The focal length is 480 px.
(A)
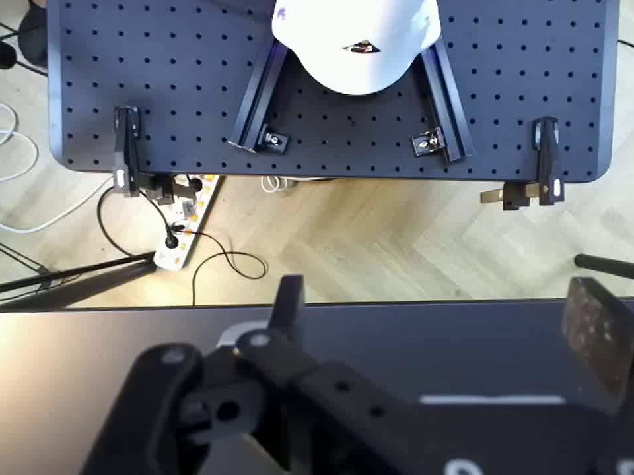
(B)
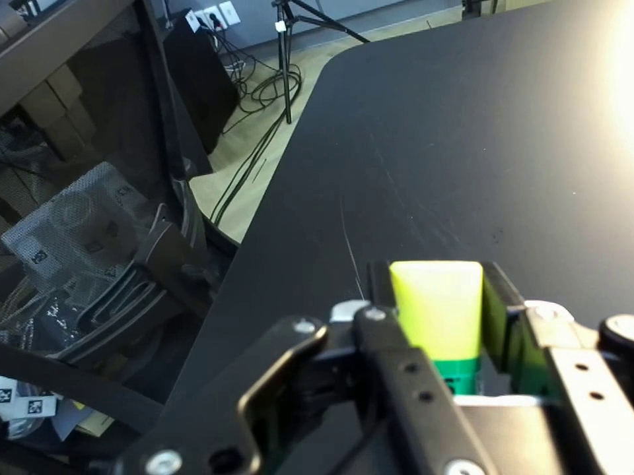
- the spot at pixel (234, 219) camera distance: 1928 mm
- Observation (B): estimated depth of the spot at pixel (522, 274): 382 mm
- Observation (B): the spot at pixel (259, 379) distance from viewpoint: 100 mm
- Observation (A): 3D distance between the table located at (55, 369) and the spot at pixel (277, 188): 865 mm
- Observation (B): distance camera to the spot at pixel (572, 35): 575 mm
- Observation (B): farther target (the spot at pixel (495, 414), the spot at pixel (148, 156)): the spot at pixel (148, 156)
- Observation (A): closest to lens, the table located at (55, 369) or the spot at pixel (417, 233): the table located at (55, 369)
